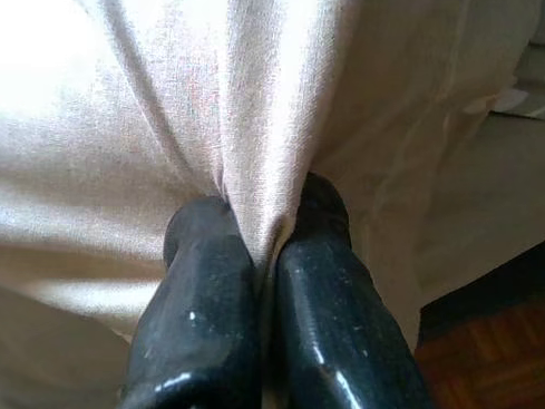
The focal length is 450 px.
### Is the distance from the camera to point <222, 69> smaller than the distance from the camera to point <0, 155>?
Yep

### Range to point <40, 52> in millimetres? Digits only.
91

### please estimate depth for point <250, 0>
[millimetres] Digits only.
66

### Any idea how far point <0, 155> is from point <208, 205> in millimetres? Digits only.
56

### Based on this photo, what's the distance between point <40, 52> and point <322, 273> in millimetres? Digits only.
76

### Estimate the camera's range to point <234, 204>. [millimetres] Digits only.
71

### Point <208, 205> — depth in millimetres? Digits only.
78

